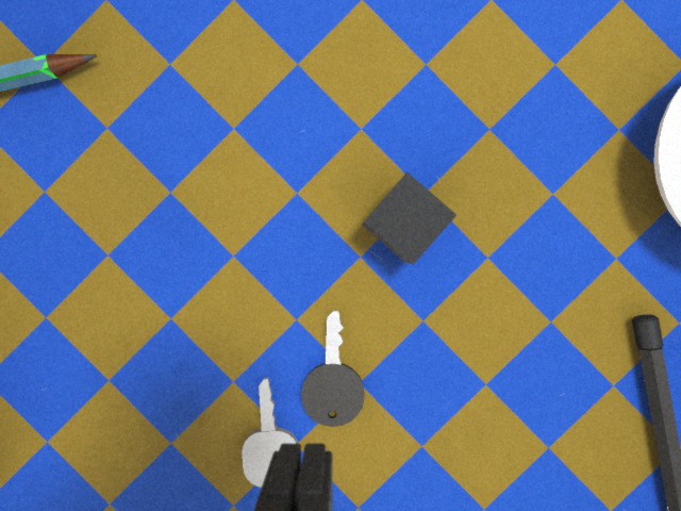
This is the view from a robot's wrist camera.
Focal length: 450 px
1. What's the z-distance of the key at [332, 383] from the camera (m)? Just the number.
0.199
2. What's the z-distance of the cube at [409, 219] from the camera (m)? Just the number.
0.174
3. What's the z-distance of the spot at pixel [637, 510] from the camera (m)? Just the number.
0.202
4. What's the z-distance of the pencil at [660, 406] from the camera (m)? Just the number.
0.192
